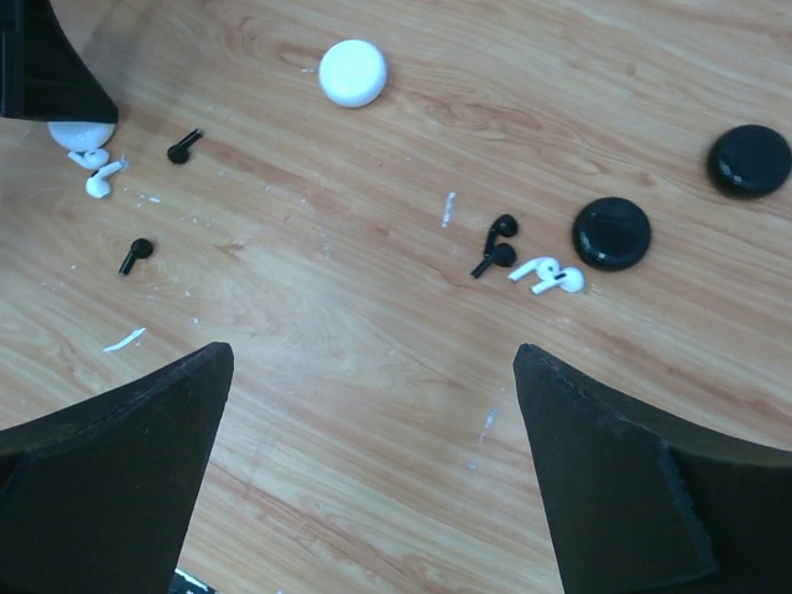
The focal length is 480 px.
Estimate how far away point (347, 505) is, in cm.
30.9
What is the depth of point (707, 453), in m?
0.069
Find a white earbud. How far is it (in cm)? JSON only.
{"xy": [571, 279], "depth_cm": 30.9}
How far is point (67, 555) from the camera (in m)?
0.076
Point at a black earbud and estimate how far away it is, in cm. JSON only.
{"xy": [504, 225], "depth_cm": 32.1}
